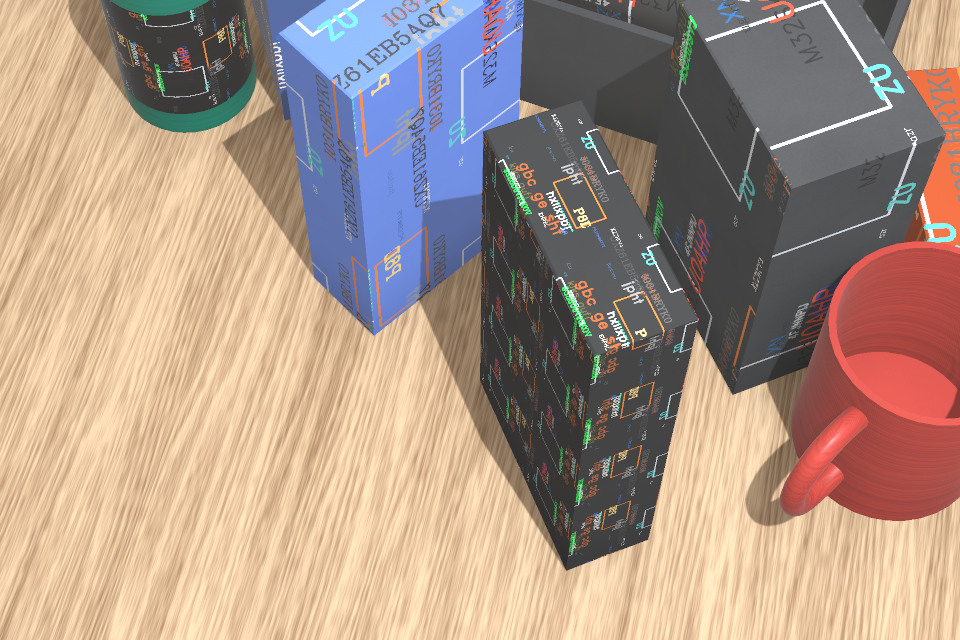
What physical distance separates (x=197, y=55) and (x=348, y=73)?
175 mm

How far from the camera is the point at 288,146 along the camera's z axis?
0.836 meters

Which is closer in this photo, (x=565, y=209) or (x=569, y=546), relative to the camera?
(x=565, y=209)

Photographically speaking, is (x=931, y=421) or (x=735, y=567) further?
(x=735, y=567)

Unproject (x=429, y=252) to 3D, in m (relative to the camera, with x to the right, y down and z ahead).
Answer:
(-0.022, -0.029, 0.768)

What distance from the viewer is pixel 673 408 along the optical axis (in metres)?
0.631

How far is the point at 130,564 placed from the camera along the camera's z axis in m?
0.733

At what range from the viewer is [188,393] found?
30.37 inches

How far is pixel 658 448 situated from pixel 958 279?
15.3 centimetres

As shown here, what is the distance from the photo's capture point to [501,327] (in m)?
0.693

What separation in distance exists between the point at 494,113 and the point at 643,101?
0.115 m

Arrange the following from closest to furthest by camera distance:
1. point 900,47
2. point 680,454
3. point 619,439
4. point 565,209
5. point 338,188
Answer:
point 565,209 → point 619,439 → point 338,188 → point 680,454 → point 900,47

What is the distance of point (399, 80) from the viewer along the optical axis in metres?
0.649

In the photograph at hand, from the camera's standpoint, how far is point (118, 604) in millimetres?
724

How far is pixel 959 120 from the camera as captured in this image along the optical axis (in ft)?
2.555

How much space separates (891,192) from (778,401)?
5.36 inches

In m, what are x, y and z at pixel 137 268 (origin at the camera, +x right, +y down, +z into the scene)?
(-0.154, -0.023, 0.802)
